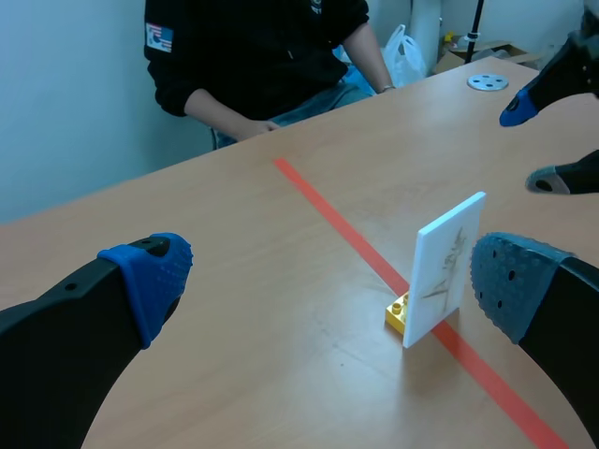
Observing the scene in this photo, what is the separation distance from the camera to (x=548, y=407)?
0.982ft

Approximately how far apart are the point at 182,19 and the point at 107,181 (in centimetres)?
47.4

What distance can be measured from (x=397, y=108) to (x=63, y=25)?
0.717 metres

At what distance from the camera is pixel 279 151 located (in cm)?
62.5

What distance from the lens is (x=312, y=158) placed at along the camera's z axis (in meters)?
0.598

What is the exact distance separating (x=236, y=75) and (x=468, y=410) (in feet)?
2.752

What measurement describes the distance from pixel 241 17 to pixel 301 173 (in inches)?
18.45

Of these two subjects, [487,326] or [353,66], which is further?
[353,66]

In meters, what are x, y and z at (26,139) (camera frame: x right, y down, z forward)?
(-0.624, -0.207, 0.823)

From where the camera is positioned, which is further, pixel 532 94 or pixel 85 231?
pixel 85 231

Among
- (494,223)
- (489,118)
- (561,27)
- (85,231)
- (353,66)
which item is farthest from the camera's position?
(561,27)

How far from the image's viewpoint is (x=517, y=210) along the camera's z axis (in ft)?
1.527

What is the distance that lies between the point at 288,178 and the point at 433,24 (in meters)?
2.078

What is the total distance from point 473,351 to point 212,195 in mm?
400

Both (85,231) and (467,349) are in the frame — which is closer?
(467,349)

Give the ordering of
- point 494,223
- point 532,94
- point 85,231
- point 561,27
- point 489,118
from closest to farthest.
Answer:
point 532,94 → point 494,223 → point 85,231 → point 489,118 → point 561,27

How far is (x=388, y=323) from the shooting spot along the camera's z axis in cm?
36.9

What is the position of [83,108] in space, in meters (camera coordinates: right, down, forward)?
(-0.523, -0.295, 0.871)

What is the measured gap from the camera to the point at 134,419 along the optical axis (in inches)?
12.77

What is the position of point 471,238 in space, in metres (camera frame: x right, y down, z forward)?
(0.145, 0.007, 0.315)

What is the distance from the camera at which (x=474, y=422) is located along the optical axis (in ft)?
0.973

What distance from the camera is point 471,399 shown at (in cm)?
30.9

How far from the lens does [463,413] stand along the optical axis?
0.991 feet
